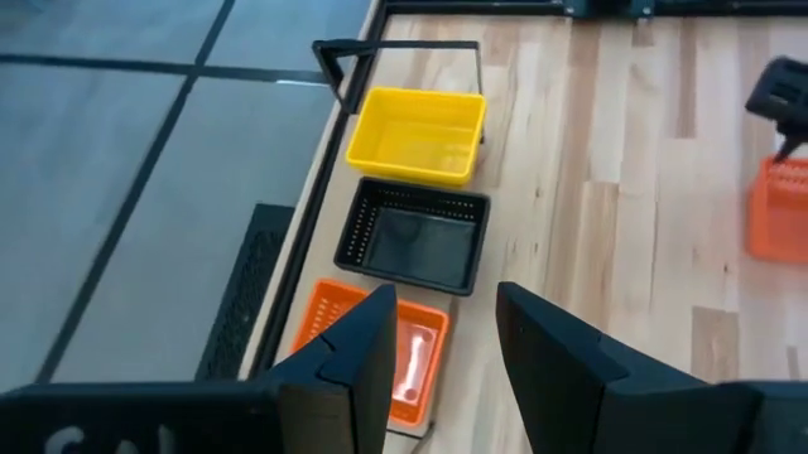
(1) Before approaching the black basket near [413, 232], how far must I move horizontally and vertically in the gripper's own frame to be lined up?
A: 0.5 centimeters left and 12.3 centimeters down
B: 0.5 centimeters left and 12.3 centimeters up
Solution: A: 0.5 centimeters left and 12.3 centimeters down
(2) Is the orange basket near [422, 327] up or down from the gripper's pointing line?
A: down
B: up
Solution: A: down
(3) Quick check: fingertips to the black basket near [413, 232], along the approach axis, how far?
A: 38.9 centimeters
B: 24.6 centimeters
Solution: A: 38.9 centimeters
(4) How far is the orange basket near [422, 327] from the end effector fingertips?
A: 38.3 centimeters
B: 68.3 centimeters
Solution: A: 38.3 centimeters
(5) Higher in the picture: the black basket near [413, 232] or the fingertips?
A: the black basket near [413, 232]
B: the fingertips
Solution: A: the black basket near [413, 232]
